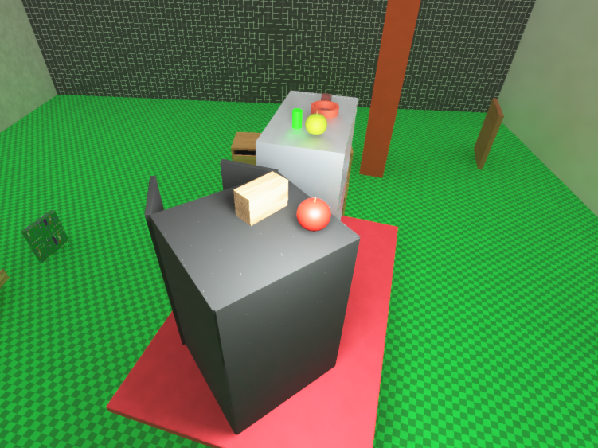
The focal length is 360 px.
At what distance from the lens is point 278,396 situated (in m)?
0.962

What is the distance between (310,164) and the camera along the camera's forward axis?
1.039 metres

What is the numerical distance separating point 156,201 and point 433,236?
88.78 inches

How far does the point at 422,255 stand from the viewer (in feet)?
8.326

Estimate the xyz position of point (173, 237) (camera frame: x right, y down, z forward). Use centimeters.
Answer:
(-26.1, 2.8, 75.1)

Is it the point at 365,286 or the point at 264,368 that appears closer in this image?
the point at 264,368

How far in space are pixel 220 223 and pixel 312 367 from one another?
1.607ft

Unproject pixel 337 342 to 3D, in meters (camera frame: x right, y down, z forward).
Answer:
(0.106, 0.329, 1.006)

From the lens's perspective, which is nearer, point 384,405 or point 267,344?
point 267,344

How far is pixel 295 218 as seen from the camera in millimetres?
816

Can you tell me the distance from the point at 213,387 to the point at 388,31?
2585 millimetres

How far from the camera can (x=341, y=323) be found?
95.2 cm

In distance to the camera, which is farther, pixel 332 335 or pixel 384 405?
pixel 384 405

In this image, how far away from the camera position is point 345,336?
1181mm

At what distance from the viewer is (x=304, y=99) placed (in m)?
1.299

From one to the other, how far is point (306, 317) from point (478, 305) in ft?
5.853

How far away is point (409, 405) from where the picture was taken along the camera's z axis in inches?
67.91
